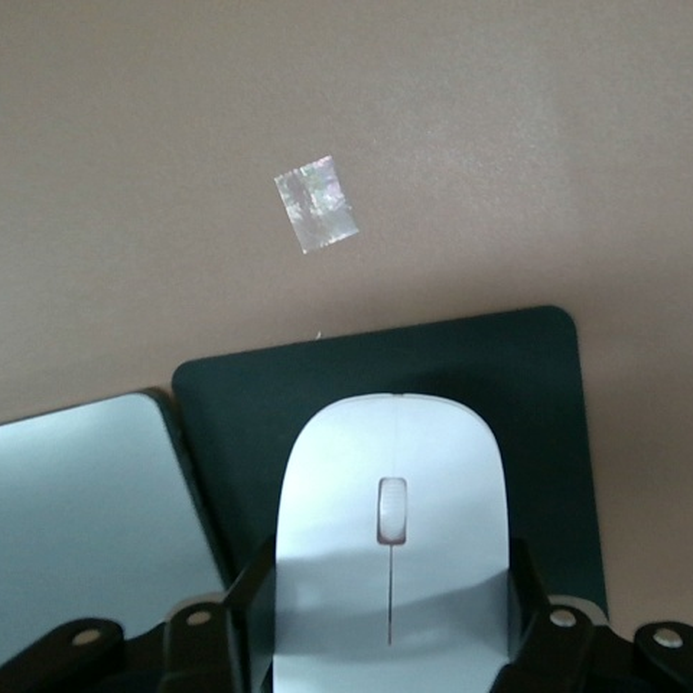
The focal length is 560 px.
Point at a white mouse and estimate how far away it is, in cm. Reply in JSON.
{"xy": [391, 542], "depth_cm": 13.7}
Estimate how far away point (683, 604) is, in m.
0.23
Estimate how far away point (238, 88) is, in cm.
20.0
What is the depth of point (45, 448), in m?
0.23
